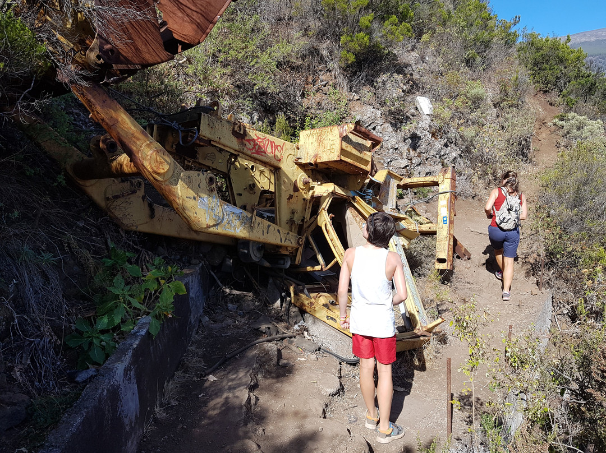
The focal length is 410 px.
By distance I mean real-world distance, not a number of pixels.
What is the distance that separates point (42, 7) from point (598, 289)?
5606 millimetres

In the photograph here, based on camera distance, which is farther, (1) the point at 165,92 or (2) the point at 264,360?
(1) the point at 165,92

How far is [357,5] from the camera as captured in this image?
11.3 meters

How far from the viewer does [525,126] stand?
12539 mm

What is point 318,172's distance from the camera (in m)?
5.13

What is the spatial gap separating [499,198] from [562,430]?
146 inches

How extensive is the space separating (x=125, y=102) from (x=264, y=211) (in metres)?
2.74

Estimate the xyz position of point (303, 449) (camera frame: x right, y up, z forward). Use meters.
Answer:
(0.00, -1.66, 3.08)

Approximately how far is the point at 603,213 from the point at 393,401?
6.06 m

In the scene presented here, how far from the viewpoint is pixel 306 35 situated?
11492mm

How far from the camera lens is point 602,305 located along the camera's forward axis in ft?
13.9

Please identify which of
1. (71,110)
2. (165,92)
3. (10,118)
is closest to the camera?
(10,118)

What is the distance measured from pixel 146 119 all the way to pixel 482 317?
5518 millimetres

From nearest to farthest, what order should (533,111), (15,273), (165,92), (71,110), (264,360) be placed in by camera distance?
(15,273) → (264,360) → (71,110) → (165,92) → (533,111)

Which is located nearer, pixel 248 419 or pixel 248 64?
pixel 248 419

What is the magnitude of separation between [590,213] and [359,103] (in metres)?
5.72

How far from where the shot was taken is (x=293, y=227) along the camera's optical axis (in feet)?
16.1

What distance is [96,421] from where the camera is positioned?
2316mm

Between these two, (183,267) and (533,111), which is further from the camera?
(533,111)

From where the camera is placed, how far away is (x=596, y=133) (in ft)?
41.7

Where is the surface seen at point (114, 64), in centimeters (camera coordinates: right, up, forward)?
(-123, 106, 272)

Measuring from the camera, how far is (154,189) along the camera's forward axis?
5.14 meters

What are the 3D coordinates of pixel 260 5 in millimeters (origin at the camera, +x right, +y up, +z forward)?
(-1170, 6098, 11461)
